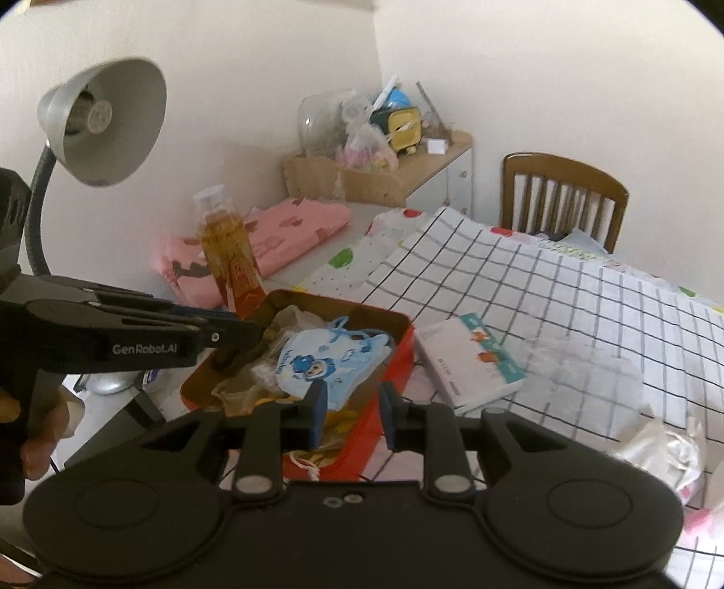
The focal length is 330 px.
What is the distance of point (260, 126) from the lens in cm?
72.8

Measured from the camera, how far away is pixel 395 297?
1.523 ft

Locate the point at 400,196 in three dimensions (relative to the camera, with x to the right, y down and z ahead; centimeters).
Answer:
(9.8, -24.1, 69.6)

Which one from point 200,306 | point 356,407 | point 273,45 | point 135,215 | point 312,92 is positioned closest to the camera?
point 356,407

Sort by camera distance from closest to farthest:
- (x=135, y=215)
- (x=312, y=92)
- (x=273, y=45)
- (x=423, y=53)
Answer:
(x=135, y=215) < (x=273, y=45) < (x=312, y=92) < (x=423, y=53)

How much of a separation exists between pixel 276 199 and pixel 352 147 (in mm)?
250

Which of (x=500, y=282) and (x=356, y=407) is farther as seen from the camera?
(x=500, y=282)

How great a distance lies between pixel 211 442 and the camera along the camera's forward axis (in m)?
0.072

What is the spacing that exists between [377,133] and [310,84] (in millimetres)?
286

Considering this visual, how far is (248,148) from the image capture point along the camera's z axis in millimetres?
725

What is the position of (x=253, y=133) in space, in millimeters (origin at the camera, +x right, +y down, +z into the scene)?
(-249, -429, 720)

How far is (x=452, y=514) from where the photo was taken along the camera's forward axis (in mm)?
49

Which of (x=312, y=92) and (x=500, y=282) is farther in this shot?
(x=312, y=92)

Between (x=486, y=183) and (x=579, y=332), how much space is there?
946mm

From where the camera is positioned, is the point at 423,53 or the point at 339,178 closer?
the point at 339,178

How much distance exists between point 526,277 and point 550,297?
55mm

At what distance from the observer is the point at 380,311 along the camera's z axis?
13.99 inches

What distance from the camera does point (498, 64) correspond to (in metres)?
0.826

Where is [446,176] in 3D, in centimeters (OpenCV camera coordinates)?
(26.2, -38.1, 89.2)

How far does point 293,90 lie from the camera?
2.533 ft

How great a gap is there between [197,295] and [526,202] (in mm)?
1071

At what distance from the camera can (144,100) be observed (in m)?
0.256

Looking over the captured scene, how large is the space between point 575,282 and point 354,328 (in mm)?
342
